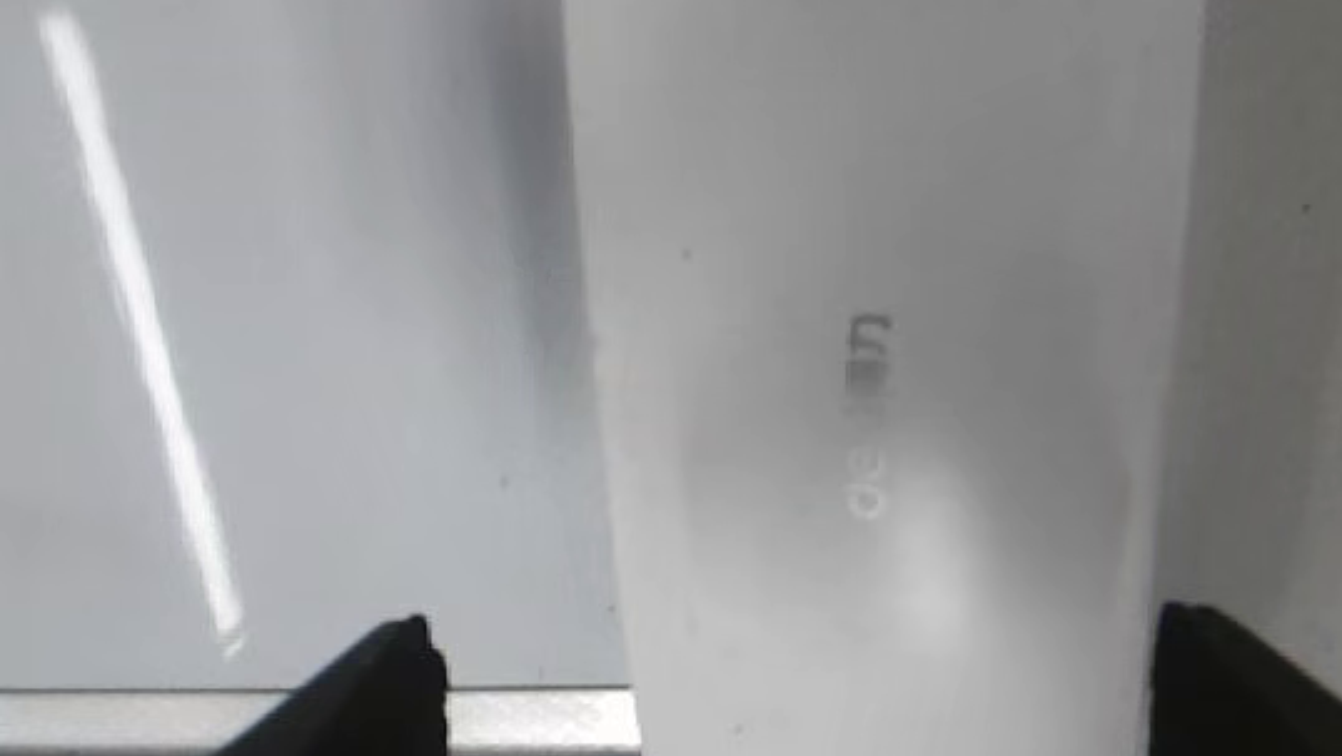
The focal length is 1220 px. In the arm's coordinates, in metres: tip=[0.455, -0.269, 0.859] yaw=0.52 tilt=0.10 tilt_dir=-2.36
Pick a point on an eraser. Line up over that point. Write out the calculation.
Eraser: pixel (874, 263)
Spot straight below the gripper: (812, 529)
Error right in the image ≈ 0.007 m
Error up in the image ≈ 0.034 m
Image right, in the arm's axes = (cos(yaw), sin(yaw)) = (cos(0.52), sin(0.52)) = (0.868, 0.497)
Image up, in the arm's axes = (-sin(yaw), cos(yaw)) = (-0.497, 0.868)
Move = error right × image right + error up × image up = 0.007 × (0.868, 0.497) + 0.034 × (-0.497, 0.868) = (-0.011, 0.033) m
New position = tip + move = (0.455, -0.269) + (-0.011, 0.033) = (0.444, -0.236) m
Distance to move = √((-0.011)² + 0.033²) = 0.035 m
Lined up already (within 0.02 m)? 0.035 ≥ 0.02, so no
